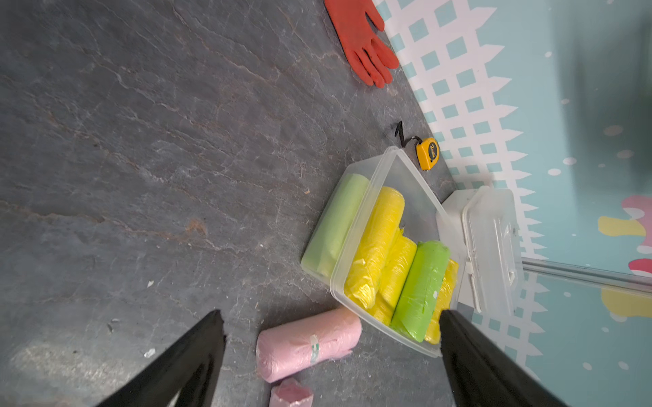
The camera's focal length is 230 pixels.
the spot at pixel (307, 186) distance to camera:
31.7cm
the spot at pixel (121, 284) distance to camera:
19.4cm
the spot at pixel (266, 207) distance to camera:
27.8cm
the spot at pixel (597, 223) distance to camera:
55.3cm
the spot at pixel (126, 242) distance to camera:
19.6cm
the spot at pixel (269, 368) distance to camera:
23.7cm
